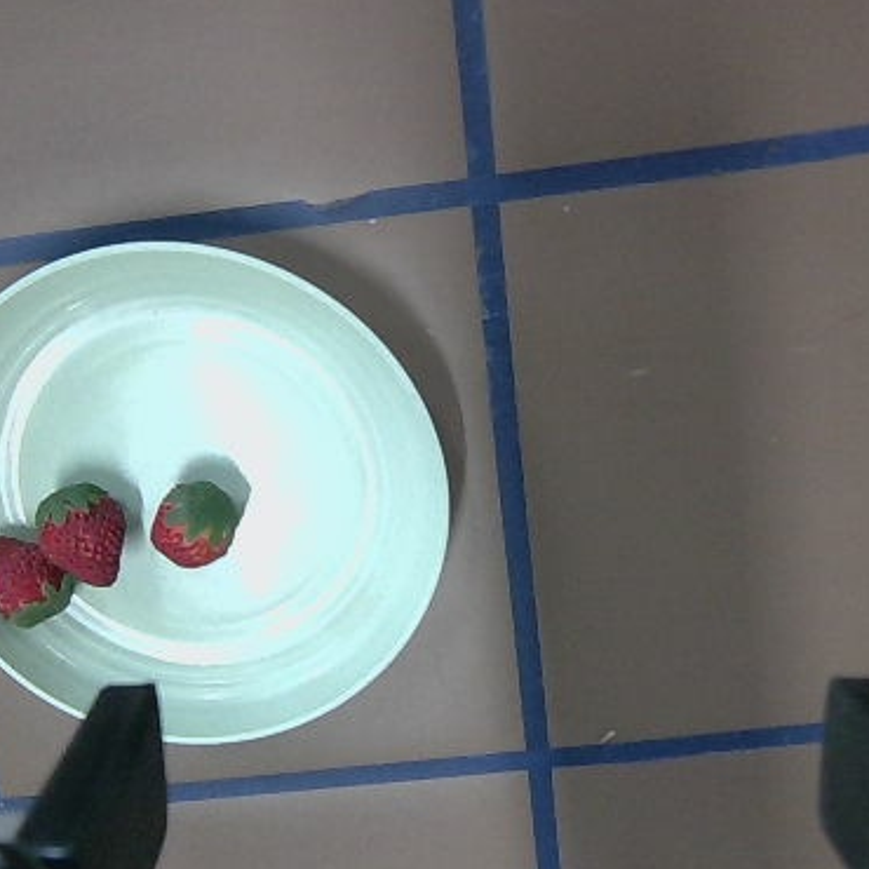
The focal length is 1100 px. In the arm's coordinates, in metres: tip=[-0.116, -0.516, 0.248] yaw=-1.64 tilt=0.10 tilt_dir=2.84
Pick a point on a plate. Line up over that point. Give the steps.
Plate: pixel (135, 369)
Spot straight below the gripper: (473, 332)
Gap right in the picture ≈ -0.125 m
Gap up in the picture ≈ -0.011 m
Picture right, in the arm's axes = (cos(yaw), sin(yaw)) = (cos(-1.64), sin(-1.64)) = (-0.069, -0.998)
Picture up, in the arm's axes = (-sin(yaw), cos(yaw)) = (0.998, -0.069)
Move = gap right × picture right + gap up × picture up = -0.125 × (-0.069, -0.998) + (-0.011) × (0.998, -0.069) = (-0.002, 0.126) m
New position = tip + move = (-0.116, -0.516) + (-0.002, 0.126) = (-0.118, -0.390) m
Distance to move = √((-0.002)² + 0.126²) = 0.126 m
Lined up to begin with (within 0.02 m)? 0.126 ≥ 0.02, so no
